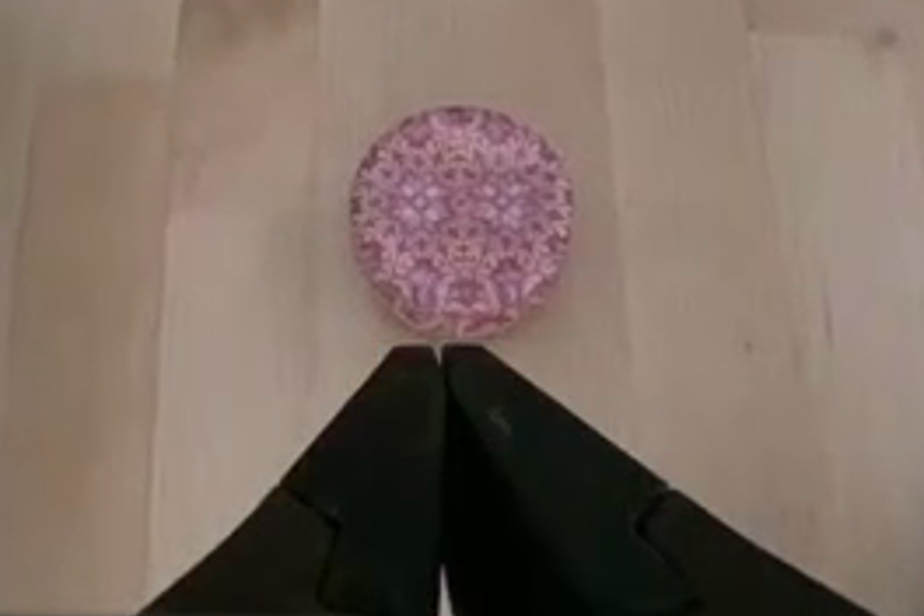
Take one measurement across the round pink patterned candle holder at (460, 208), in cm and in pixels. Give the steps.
True span ≈ 6.1 cm
Opposite edges: (351, 224), (572, 224)
Span in pixels = 572 - 351 = 221 px
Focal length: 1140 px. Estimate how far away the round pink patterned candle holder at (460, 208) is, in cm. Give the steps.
Distance = focal length * true span / span in pixels = 1140 * 6.1 / 221 = 31.5 cm
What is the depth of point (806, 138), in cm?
35.5
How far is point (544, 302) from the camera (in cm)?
34.2
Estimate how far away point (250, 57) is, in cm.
38.1
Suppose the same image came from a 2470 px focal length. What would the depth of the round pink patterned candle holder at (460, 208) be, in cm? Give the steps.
Distance = focal length * true span / span in pixels = 2470 * 6.1 / 221 = 68.2 cm
